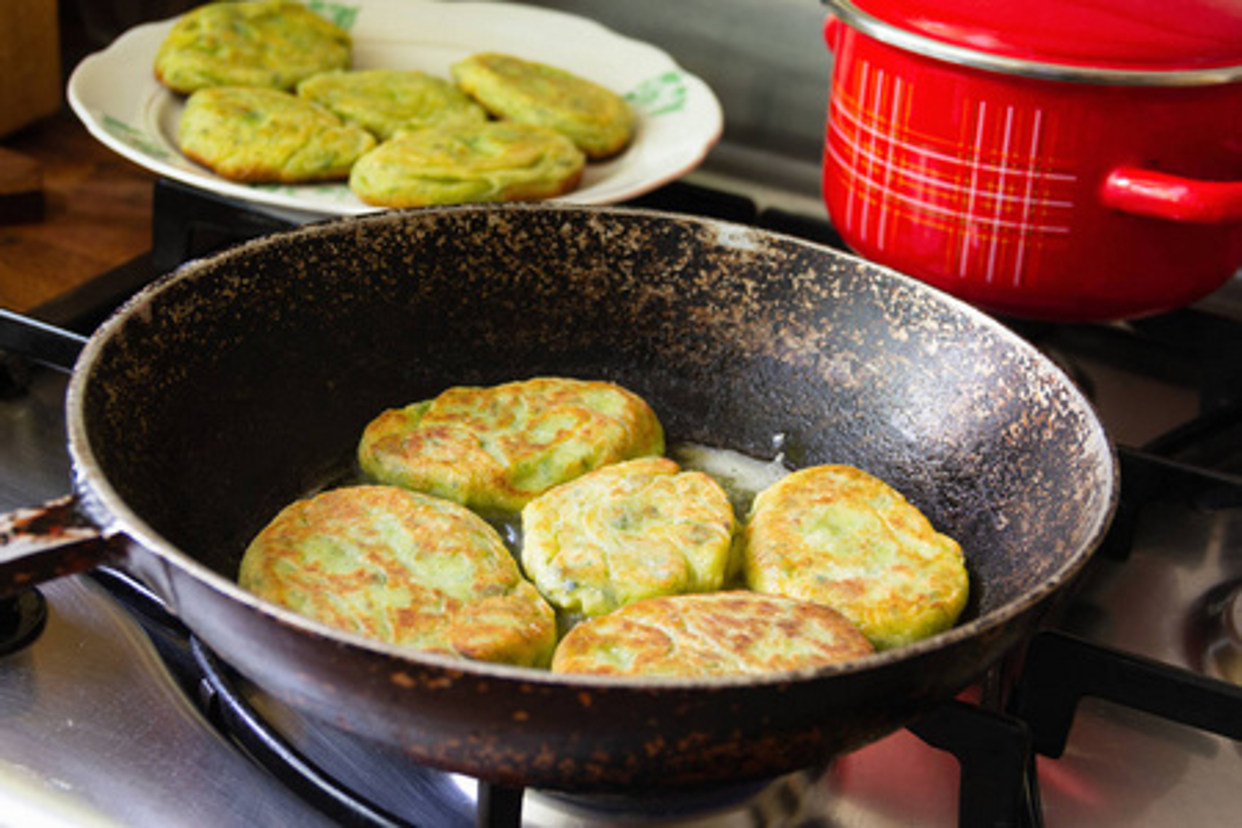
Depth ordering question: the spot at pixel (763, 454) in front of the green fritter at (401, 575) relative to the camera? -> No
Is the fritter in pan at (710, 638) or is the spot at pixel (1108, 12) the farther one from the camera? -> The spot at pixel (1108, 12)
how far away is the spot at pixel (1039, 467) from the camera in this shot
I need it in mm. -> 610 mm
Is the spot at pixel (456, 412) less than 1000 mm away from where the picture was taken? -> Yes
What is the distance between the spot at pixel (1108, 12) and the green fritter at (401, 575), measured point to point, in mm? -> 288 mm
